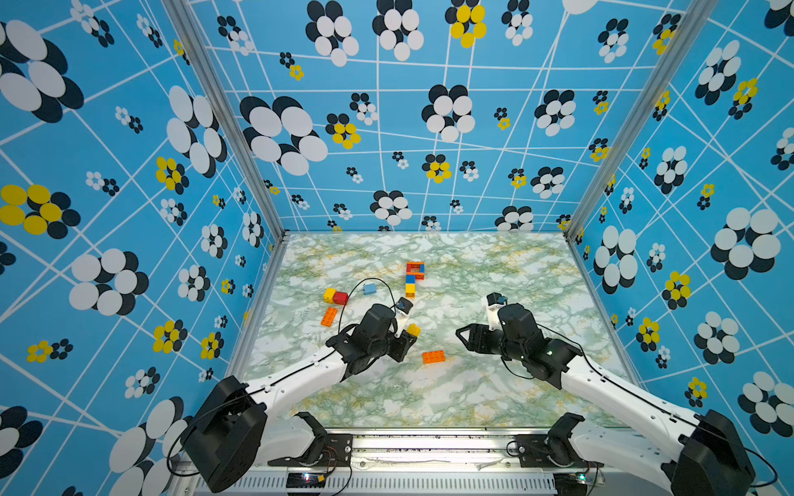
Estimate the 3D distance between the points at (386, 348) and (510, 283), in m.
0.563
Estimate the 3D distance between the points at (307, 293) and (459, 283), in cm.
53.1
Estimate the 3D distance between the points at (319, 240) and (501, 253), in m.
0.710
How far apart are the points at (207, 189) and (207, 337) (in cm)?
40.7
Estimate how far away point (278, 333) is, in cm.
95.7
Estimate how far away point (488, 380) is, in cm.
86.1
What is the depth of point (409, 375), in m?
0.880
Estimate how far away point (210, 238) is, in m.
0.844
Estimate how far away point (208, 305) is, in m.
0.836
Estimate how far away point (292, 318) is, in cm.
99.0
